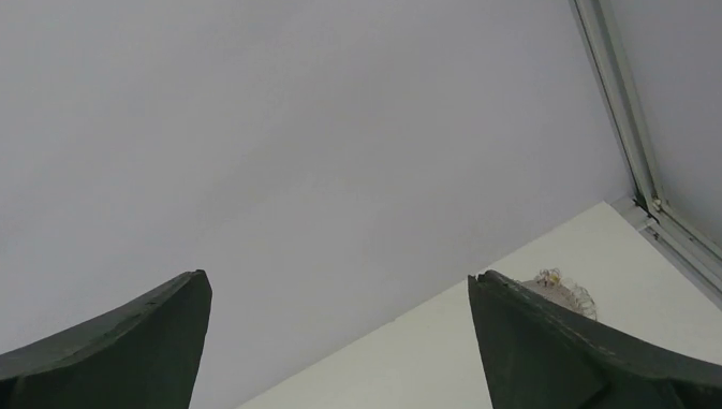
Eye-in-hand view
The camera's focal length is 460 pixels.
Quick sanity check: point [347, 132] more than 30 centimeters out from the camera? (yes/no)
Yes
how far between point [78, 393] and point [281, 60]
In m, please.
roughly 0.511 meters
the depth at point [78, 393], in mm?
Point [78, 393] sits about 73 millimeters away.
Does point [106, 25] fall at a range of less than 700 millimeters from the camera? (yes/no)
Yes
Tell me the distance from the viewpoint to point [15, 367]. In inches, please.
The camera is 2.7 inches from point [15, 367].
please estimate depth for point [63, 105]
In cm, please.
Roughly 52.4 centimeters from the viewpoint.
